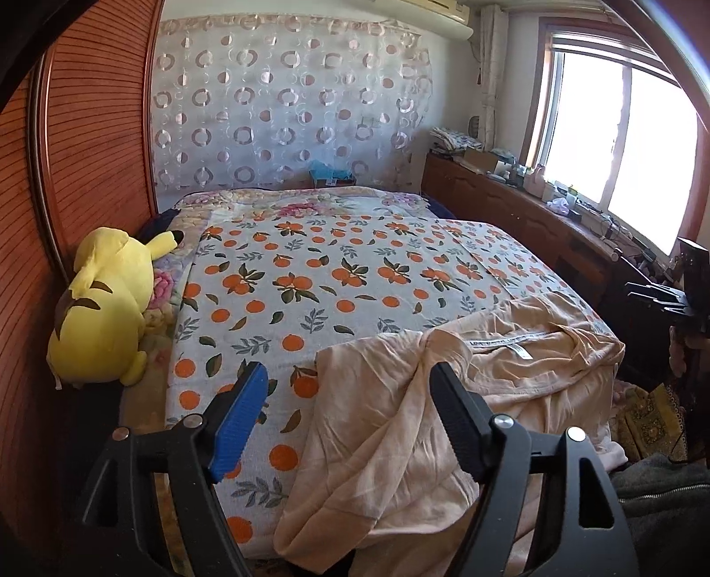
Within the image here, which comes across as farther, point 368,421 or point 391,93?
point 391,93

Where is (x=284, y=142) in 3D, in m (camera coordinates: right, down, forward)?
(-0.471, -1.146, 1.735)

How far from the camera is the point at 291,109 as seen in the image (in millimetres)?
1594

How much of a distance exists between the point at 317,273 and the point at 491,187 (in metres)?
1.714

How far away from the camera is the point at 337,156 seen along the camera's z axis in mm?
1926

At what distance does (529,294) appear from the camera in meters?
0.380

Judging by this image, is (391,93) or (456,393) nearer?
(456,393)

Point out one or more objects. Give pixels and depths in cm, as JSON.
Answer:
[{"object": "beige T-shirt", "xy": [399, 426], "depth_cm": 16.1}]

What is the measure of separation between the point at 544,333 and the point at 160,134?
7.434 ft

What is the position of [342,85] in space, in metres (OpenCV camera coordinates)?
(-0.043, -1.564, 1.564)

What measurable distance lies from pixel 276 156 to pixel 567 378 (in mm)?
2081

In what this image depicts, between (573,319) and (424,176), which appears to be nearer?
(573,319)

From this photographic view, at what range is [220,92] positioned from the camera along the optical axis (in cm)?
133.5

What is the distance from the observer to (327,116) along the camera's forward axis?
170.7cm

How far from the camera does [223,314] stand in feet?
0.863

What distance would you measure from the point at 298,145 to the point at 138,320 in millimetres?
1792

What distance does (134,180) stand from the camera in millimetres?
737

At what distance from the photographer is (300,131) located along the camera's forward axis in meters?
1.722
